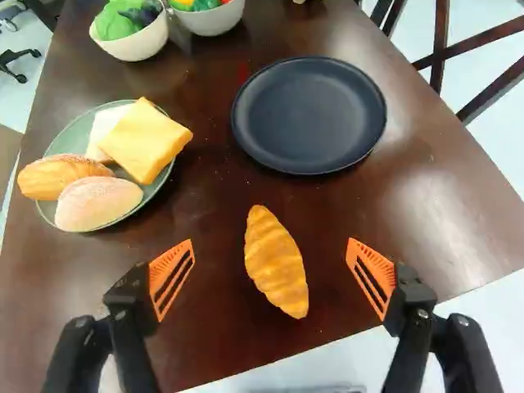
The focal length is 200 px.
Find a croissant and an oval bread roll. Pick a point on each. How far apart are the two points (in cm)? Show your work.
Croissant: at (272, 254), depth ≈ 22.2 cm
Oval bread roll: at (93, 201), depth ≈ 25.4 cm
Offset across the image ≈ 24.3 cm
Depth offset = 25.4 - 22.2 = 3.2 cm
Total distance = √(offset across the image² + depth offset²) = √(24.3² + 3.2²) = 24.5 cm
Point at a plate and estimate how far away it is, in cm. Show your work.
Location: (308, 115)
Edge pixels: (231, 115), (386, 115)
Span in pixels = 386 - 231 = 155 px
True span ≈ 25.7 cm
Depth = focal length × true span / span in pixels = 200 × 25.7 / 155 = 33.2 cm
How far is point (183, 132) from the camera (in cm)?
30.3
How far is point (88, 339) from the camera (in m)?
0.10
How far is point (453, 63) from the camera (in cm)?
131.6
